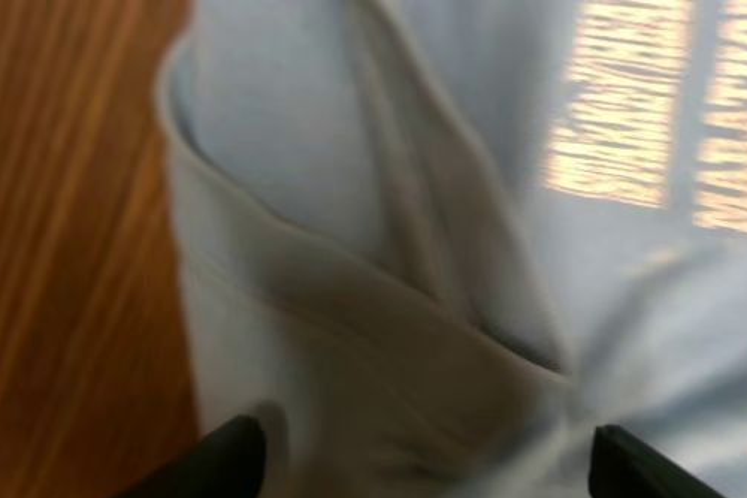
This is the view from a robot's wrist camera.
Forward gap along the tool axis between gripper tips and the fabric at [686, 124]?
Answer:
About 35 millimeters.
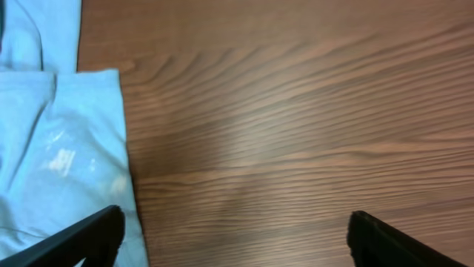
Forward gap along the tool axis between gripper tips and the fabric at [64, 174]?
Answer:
About 110 millimeters.
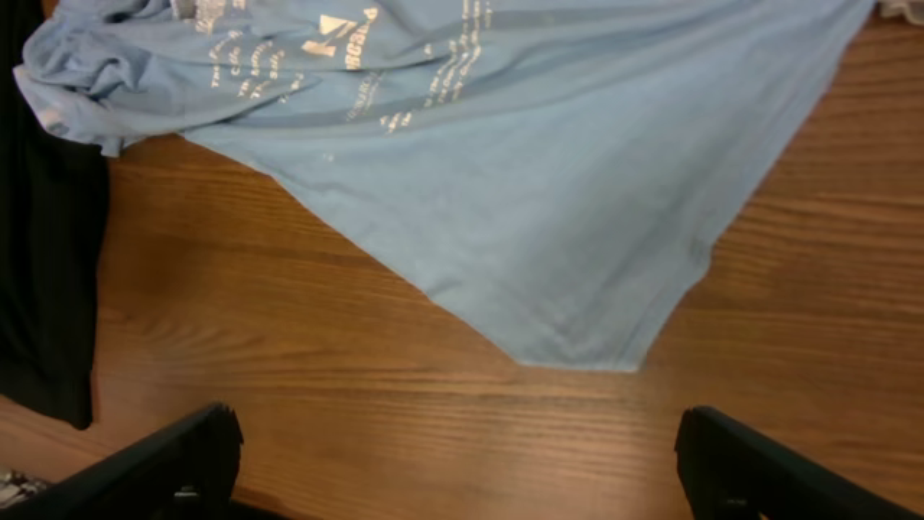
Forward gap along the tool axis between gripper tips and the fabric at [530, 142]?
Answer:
About 278 millimeters.
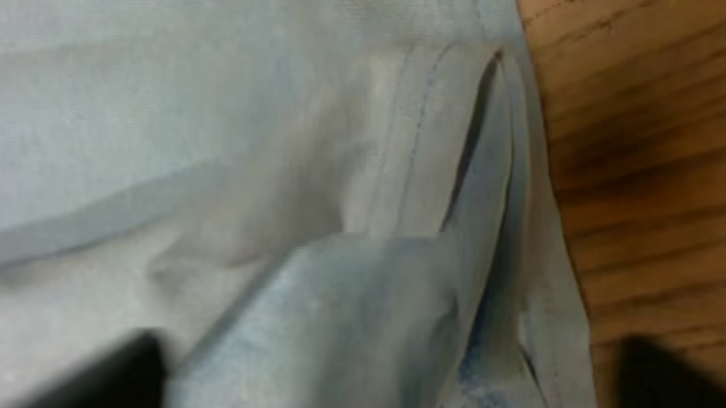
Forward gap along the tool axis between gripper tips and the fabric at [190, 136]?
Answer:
About 69 millimeters.
